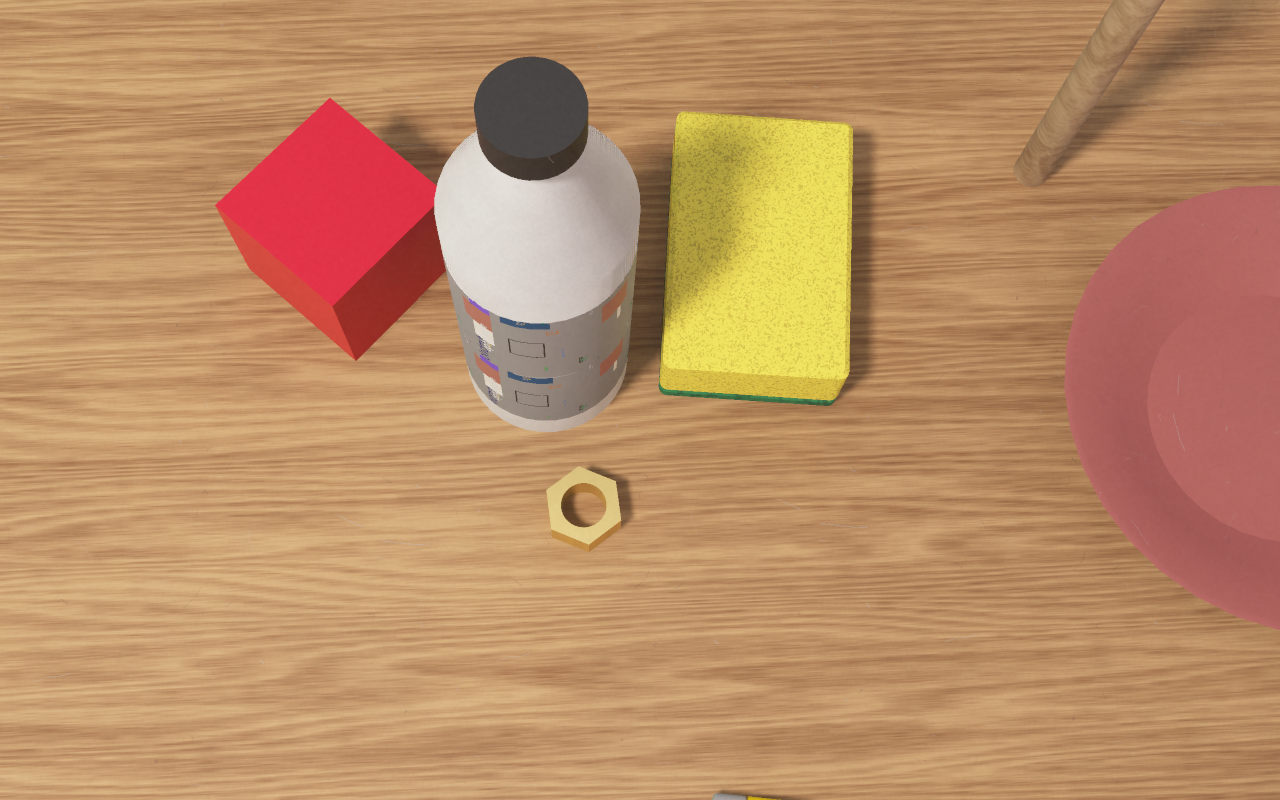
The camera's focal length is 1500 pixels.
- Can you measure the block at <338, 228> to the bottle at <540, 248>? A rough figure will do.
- 13 cm
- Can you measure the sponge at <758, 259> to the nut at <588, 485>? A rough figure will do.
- 10 cm
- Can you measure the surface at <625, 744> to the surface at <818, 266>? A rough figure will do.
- 19 cm
